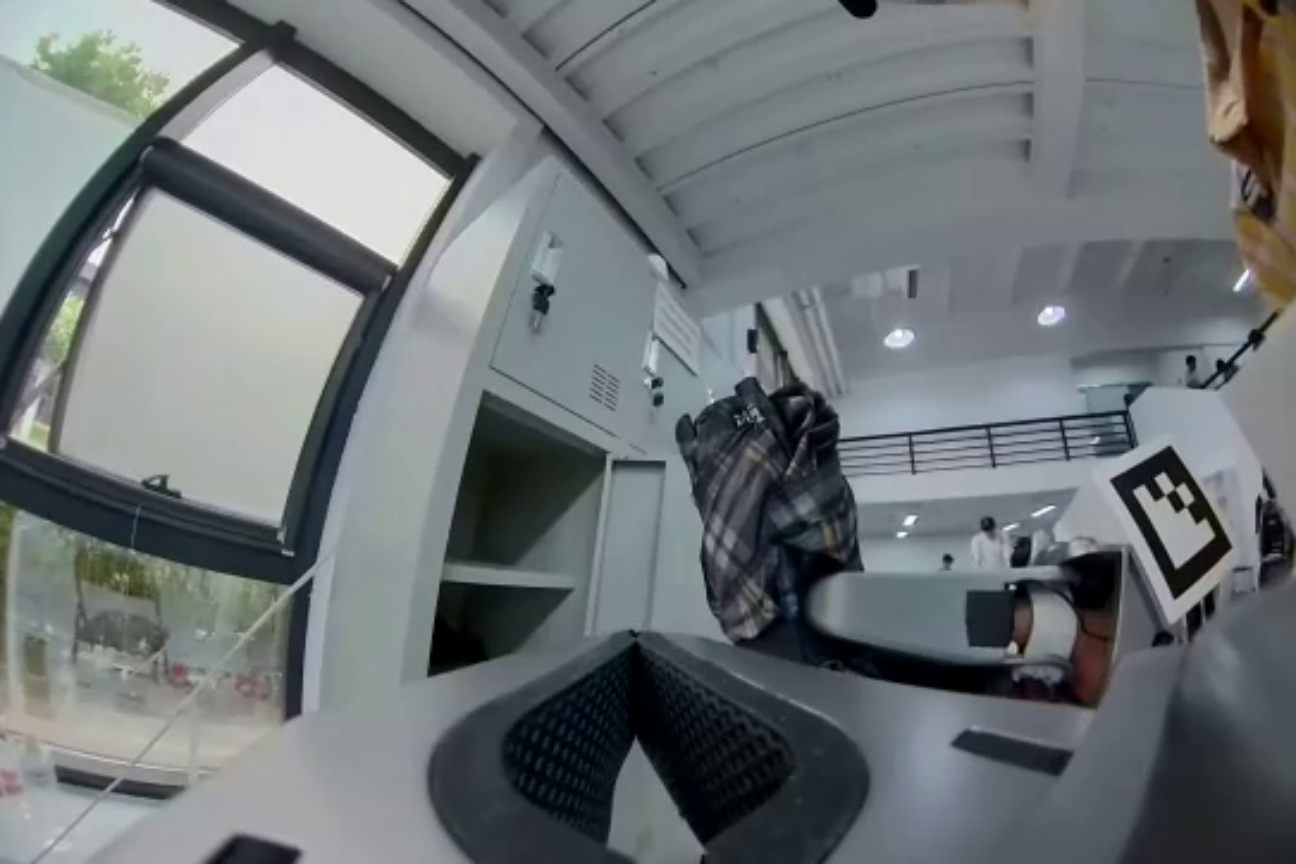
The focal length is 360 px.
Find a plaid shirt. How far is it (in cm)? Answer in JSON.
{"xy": [769, 507], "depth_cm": 16.0}
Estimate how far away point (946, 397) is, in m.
4.935
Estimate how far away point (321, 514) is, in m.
0.735
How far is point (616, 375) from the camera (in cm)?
63.2
